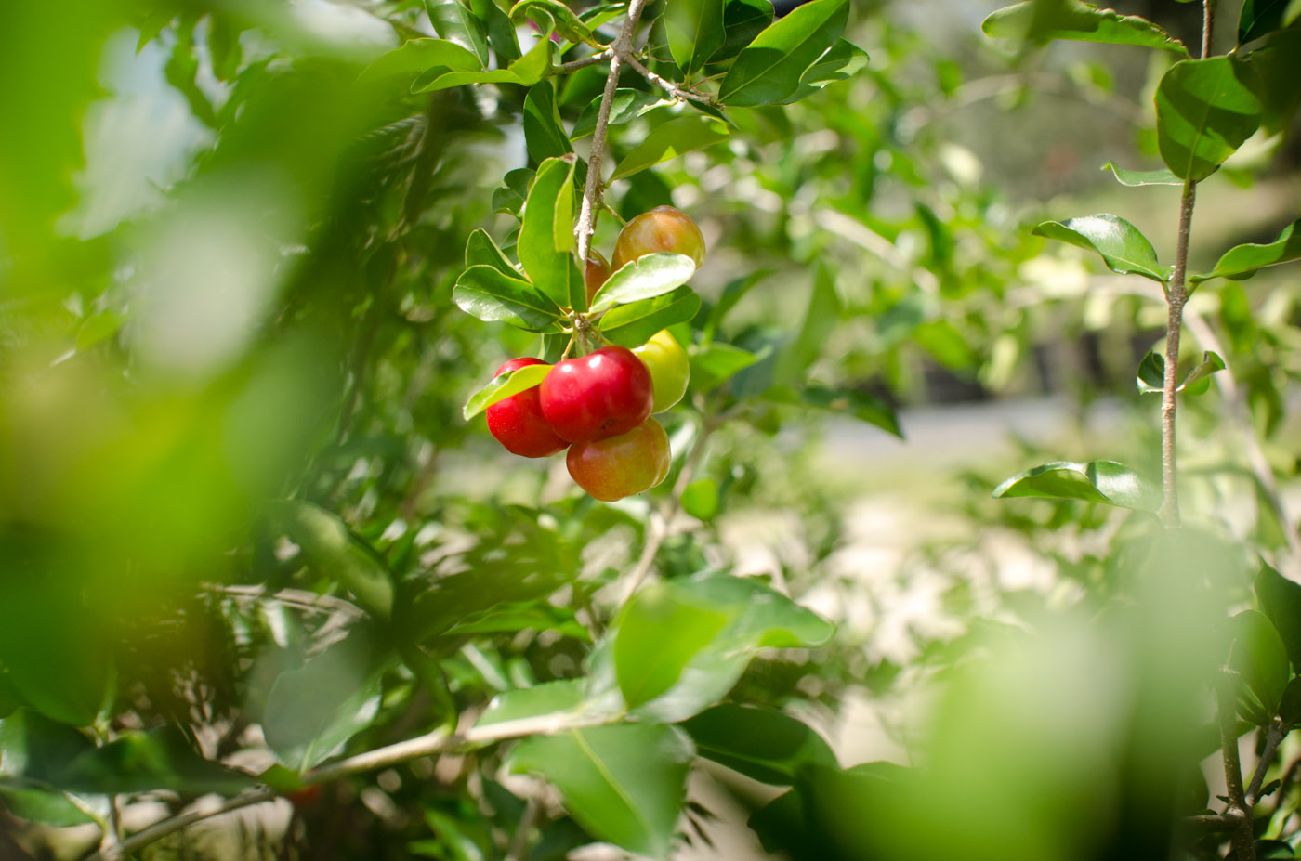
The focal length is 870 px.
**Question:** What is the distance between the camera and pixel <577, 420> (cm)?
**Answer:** 15.4

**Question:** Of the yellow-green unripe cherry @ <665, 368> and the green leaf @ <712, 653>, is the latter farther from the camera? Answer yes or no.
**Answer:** no

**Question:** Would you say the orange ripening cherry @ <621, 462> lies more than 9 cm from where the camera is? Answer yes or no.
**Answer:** yes

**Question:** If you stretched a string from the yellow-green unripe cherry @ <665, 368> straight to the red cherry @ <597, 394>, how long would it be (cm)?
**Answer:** 3.0

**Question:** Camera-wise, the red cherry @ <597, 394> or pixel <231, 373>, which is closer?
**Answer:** pixel <231, 373>

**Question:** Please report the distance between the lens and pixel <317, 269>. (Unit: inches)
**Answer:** 5.5

